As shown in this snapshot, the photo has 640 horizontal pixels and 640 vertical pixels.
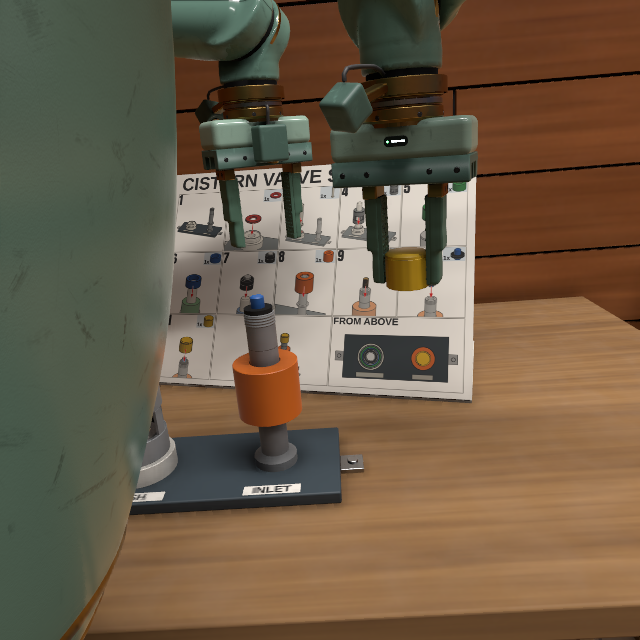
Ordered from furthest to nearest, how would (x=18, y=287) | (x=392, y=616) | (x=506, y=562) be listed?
1. (x=506, y=562)
2. (x=392, y=616)
3. (x=18, y=287)

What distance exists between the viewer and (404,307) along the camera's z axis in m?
0.643

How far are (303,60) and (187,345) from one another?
0.489 m

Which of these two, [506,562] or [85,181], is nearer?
[85,181]

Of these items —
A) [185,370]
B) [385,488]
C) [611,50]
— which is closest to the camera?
[385,488]

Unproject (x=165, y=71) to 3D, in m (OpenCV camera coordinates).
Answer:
(-0.043, -0.069, 0.147)

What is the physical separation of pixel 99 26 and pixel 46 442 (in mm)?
97

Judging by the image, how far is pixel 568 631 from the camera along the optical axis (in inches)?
13.66

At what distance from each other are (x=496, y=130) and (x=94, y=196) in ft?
2.862

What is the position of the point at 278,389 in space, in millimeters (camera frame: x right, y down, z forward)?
(-35, 59, 453)

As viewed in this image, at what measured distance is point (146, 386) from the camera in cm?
18.3

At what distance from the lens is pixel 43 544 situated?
14.1cm

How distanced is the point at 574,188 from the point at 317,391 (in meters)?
0.589

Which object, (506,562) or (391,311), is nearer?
(506,562)

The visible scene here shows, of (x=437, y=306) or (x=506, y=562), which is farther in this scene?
(x=437, y=306)

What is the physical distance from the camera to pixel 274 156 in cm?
54.4

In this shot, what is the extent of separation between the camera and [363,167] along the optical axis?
42.6 centimetres

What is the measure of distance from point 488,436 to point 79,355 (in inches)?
18.79

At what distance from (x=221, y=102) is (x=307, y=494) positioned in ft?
1.350

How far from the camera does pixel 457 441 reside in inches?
20.97

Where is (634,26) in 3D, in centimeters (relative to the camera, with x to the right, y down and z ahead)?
(48.8, -45.5, 82.5)

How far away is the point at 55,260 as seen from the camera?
117 mm

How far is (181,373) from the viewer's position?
71.0cm
